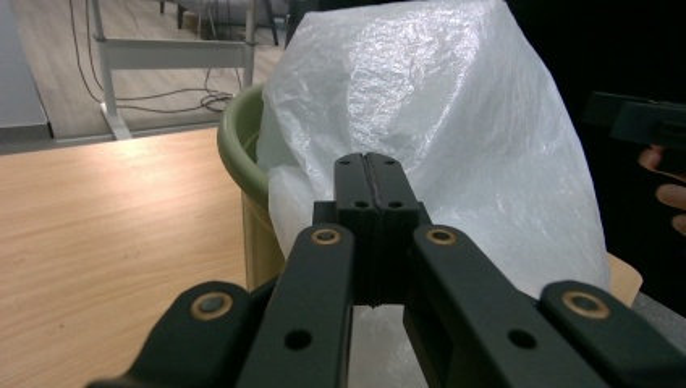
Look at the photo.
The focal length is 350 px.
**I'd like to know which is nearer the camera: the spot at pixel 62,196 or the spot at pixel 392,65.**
spot at pixel 392,65

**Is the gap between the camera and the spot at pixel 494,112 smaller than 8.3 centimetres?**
no

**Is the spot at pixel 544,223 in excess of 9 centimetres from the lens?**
yes

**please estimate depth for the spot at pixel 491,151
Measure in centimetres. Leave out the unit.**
16.8

